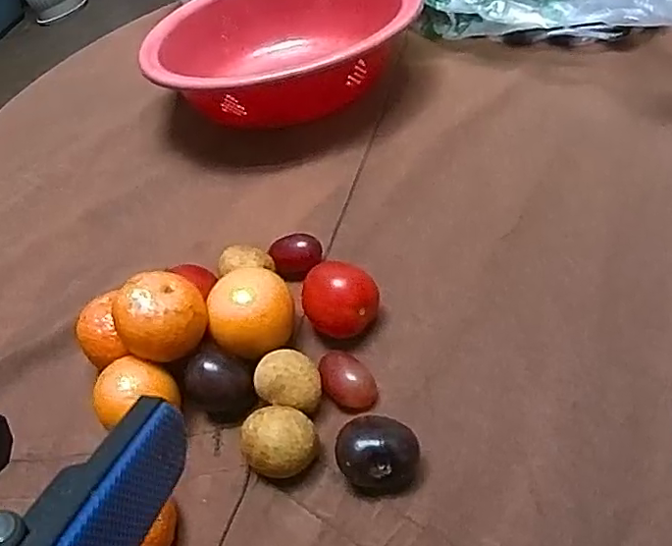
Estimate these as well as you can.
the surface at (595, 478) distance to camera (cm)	19.1
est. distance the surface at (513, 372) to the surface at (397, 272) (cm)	7.5
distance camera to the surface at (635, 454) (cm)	19.3
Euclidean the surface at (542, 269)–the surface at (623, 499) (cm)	11.4
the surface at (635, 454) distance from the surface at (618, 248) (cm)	10.6
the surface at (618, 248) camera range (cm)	26.0
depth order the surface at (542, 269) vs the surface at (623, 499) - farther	surface at (542, 269)
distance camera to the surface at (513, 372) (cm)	22.9
